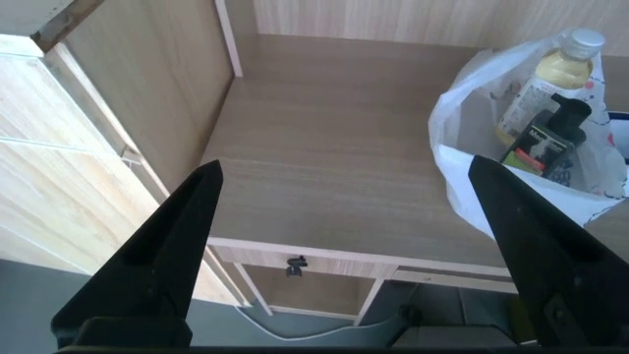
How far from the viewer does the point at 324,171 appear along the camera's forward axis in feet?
1.629

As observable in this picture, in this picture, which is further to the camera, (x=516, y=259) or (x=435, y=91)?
(x=435, y=91)

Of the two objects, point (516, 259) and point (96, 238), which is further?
point (96, 238)

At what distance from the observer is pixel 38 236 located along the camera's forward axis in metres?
0.728

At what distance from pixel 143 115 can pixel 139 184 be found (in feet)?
0.297

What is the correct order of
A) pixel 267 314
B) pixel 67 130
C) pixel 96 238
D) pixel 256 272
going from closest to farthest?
pixel 67 130, pixel 96 238, pixel 256 272, pixel 267 314

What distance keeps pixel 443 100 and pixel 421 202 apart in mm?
144

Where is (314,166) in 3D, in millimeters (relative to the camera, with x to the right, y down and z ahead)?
(-5, -27, 502)

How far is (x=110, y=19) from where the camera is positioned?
0.316 m

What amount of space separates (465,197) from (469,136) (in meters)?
0.171

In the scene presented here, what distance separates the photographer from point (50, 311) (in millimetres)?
1083

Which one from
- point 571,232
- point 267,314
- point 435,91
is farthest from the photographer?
point 267,314

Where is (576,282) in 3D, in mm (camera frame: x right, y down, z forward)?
(61, 23, 78)

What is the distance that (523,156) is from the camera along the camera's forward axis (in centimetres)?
46.5

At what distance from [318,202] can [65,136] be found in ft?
1.017

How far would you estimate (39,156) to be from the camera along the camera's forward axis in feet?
1.326

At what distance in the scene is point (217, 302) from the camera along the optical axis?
39.32 inches

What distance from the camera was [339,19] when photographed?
2.129 feet

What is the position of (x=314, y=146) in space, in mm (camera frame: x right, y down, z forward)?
(-4, -61, 524)

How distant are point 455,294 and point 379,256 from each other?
32.04 inches

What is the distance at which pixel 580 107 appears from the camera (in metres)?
0.393

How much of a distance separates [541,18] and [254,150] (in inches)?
23.22

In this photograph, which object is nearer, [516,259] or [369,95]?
[516,259]
